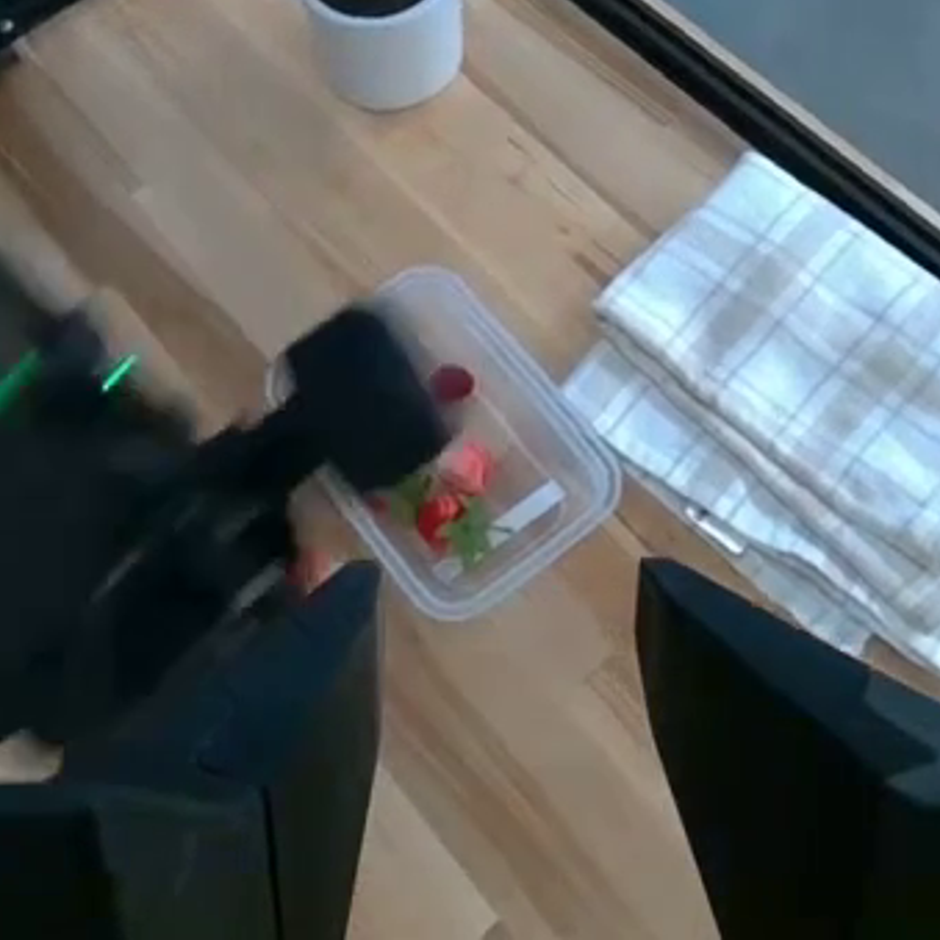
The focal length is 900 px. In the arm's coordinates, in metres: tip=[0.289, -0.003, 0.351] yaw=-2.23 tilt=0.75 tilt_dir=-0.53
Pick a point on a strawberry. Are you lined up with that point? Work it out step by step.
Strawberry: at (439, 508)
Where the gripper would land if lowered vertically: (540, 756)
Offset right in the picture ≈ -0.047 m
Offset up in the picture ≈ 0.121 m
Picture right, in the arm's axes = (cos(yaw), sin(yaw)) = (cos(-2.23), sin(-2.23)) = (-0.612, -0.790)
Picture up, in the arm's axes = (-sin(yaw), cos(yaw)) = (0.790, -0.612)
Move = offset right × picture right + offset up × picture up = -0.047 × (-0.612, -0.790) + 0.121 × (0.790, -0.612) = (0.124, -0.037) m
Goal = tip + move = (0.289, -0.003) + (0.124, -0.037) = (0.413, -0.040) m
Length of the move = √(0.124² + (-0.037)²) = 0.129 m
Lined up (within 0.02 m)? 0.129 ≥ 0.02, so no
